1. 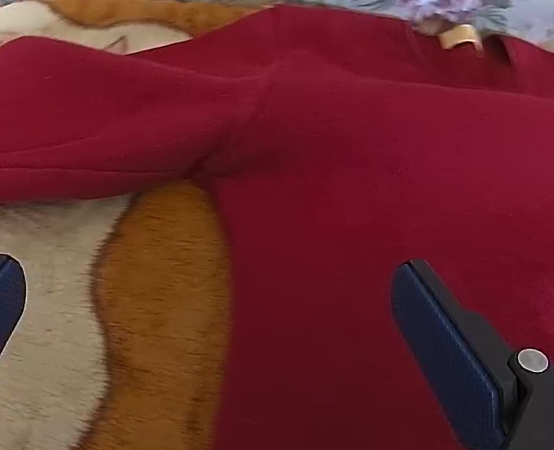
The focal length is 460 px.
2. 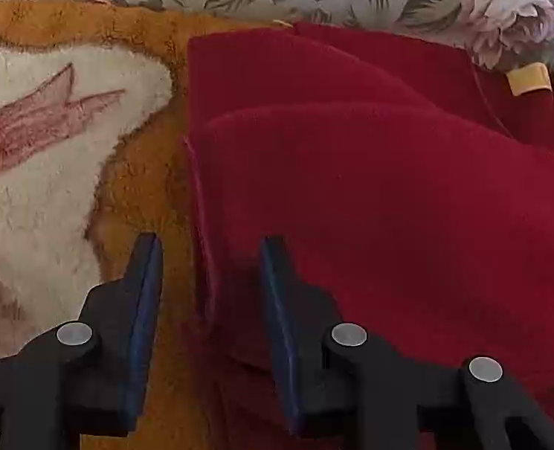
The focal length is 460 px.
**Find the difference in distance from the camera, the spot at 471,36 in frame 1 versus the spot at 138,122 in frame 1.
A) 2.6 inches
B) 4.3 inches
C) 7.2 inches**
B

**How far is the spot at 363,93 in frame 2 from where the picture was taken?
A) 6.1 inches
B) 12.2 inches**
A

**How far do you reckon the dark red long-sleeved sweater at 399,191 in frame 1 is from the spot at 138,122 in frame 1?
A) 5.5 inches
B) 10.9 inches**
A

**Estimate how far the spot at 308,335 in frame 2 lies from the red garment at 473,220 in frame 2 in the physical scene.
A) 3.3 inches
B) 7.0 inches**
A

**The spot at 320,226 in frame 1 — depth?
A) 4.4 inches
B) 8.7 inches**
B

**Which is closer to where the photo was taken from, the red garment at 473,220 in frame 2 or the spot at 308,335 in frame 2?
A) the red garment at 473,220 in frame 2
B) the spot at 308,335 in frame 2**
B

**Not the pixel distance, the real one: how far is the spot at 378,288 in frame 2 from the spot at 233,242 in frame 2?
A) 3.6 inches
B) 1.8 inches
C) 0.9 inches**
B

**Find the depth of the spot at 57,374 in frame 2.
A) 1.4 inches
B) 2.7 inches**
B

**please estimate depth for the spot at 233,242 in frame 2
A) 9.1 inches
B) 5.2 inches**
B

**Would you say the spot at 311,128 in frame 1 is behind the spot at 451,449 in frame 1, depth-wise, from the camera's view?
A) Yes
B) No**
A

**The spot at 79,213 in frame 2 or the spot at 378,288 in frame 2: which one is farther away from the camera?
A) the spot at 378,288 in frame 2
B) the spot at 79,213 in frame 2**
B

